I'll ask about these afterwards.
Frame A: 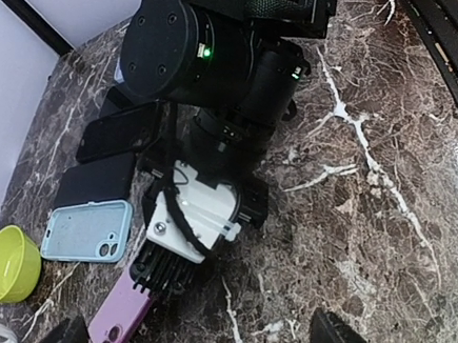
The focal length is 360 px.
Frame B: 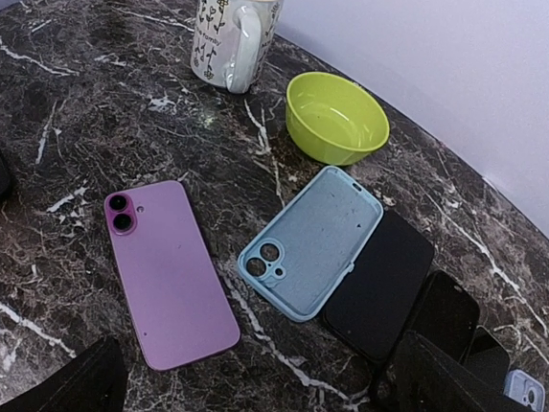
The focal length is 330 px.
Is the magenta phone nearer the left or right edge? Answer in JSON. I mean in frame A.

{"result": "left"}

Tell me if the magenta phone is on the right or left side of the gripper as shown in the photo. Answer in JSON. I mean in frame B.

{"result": "left"}

